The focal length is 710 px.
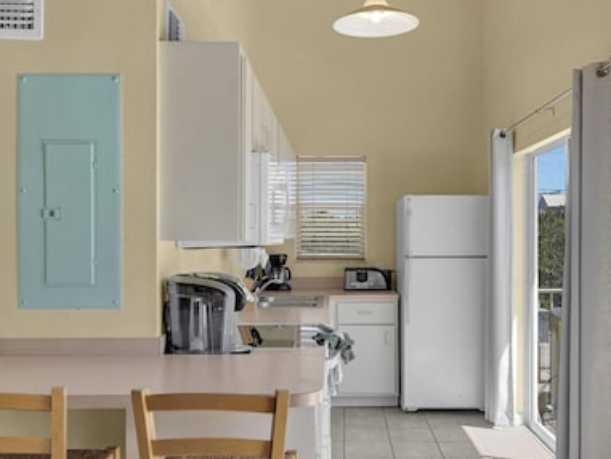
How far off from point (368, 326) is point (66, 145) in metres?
3.31

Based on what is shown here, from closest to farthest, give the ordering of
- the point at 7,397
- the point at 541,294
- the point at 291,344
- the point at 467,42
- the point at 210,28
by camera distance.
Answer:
the point at 7,397 → the point at 291,344 → the point at 210,28 → the point at 541,294 → the point at 467,42

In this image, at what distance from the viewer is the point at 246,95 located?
2699 mm

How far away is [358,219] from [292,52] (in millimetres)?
1518

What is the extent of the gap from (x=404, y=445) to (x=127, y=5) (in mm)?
3158

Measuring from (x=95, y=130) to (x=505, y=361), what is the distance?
135 inches

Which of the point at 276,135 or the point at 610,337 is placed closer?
the point at 610,337

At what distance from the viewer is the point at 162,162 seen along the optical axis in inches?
104

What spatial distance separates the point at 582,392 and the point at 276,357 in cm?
140

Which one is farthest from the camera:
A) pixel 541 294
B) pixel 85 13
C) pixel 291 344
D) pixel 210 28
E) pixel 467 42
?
pixel 467 42

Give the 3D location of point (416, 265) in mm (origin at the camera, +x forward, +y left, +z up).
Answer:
(5249, -824, -269)

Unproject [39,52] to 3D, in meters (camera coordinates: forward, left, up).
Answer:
(2.60, 0.95, 0.63)

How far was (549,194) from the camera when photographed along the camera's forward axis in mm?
4525

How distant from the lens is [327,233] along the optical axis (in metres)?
6.04

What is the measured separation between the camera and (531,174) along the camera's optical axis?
4899 millimetres

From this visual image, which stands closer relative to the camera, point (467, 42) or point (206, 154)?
point (206, 154)

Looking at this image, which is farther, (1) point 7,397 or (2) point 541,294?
(2) point 541,294

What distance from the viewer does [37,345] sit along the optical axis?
8.56 feet

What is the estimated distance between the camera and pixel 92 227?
2.60 meters

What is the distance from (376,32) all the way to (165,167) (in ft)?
7.55

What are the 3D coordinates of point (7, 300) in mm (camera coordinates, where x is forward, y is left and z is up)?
(2608, 1071, -258)

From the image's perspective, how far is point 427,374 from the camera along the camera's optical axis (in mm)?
5260

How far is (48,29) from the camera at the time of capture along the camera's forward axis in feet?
8.52
